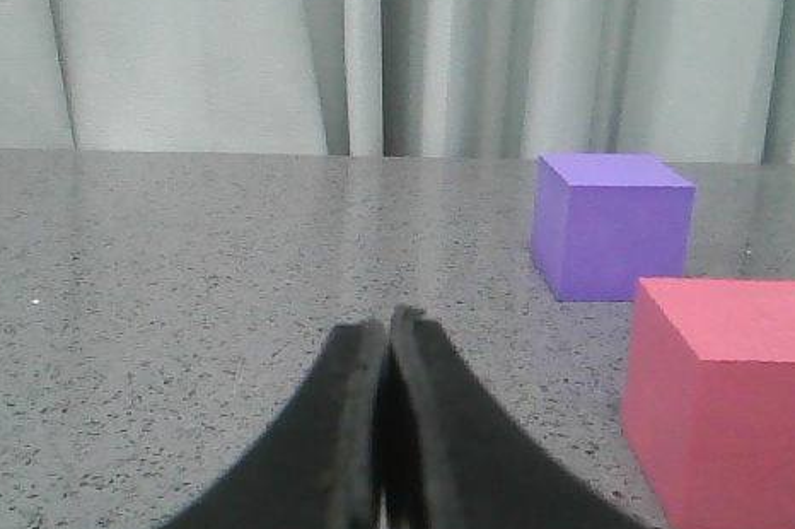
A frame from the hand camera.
Q1. Is the width of the purple cube at x=611, y=212 over 11 cm?
A1. no

Q2. Vertical direction only, in the image: which way is the purple cube at x=611, y=212 from the pink-red cube at x=763, y=403, up or down?
A2. up

Q3. The purple cube at x=611, y=212 is where the pink-red cube at x=763, y=403 needs to go. Does it have to move closer to the camera or farther from the camera?
A3. farther

